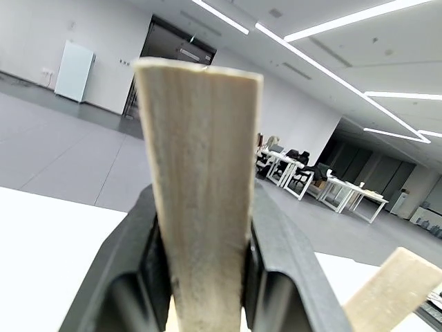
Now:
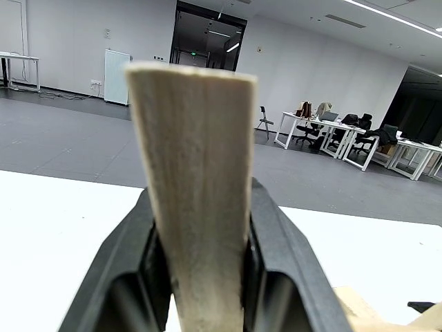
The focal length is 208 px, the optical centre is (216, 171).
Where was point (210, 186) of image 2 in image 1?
moved
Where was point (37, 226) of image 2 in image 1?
out of view
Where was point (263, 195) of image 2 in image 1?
on the gripper
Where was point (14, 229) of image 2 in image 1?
out of view
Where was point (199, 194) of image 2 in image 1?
moved
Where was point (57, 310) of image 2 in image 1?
out of view
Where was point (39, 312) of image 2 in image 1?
out of view
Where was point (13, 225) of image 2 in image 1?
out of view
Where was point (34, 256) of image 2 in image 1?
out of view
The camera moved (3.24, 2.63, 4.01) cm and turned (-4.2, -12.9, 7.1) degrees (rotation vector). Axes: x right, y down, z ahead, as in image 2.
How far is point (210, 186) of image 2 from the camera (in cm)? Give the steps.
In image 1: it moved, so can't triangulate
Depth ≈ 5.5 cm
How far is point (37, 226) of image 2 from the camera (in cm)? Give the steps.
In image 1: out of view, so can't triangulate
Depth ≈ 29.6 cm
